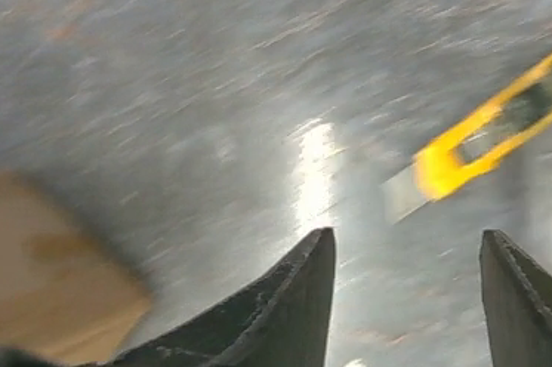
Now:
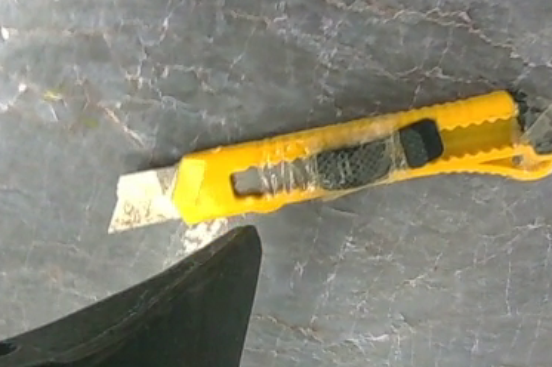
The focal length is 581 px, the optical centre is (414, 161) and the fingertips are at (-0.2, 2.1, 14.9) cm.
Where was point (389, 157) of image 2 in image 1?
out of view
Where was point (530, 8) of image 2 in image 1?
out of view
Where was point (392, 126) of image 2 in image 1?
[546, 65]
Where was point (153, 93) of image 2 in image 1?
[390, 123]
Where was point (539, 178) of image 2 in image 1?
out of view
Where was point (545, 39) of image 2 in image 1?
out of view
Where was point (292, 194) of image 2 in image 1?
[500, 146]
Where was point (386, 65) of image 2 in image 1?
[525, 33]
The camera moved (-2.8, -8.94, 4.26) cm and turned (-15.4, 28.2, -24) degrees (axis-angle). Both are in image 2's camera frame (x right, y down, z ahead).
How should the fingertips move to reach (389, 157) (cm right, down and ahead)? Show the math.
Match in image 1: out of view, so can't triangulate
Depth ≈ 18.5 cm
Right of the camera = (x - centre x) · depth / focal length = (389 - 414) · 18.5 / 581 = -0.8 cm
Down from the camera = (y - centre y) · depth / focal length = (157 - 161) · 18.5 / 581 = -0.1 cm
From the fingertips = (right, down, depth) - fingertips = (-0.8, -0.1, 18.5) - (-0.2, 2.1, 14.9) = (-0.6, -2.2, 3.6) cm
If I closed now, would that point be between the fingertips? no
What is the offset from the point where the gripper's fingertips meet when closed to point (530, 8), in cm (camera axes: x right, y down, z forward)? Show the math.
Match in image 1: out of view, so can't triangulate
Depth ≈ 19.1 cm
Right of the camera = (x - centre x) · depth / focal length = (530 - 414) · 19.1 / 581 = 3.8 cm
Down from the camera = (y - centre y) · depth / focal length = (8 - 161) · 19.1 / 581 = -5.0 cm
From the fingertips = (right, down, depth) - fingertips = (3.8, -5.0, 19.1) - (-0.2, 2.1, 14.9) = (4.0, -7.1, 4.2) cm
If I closed now, would that point be between the fingertips? no
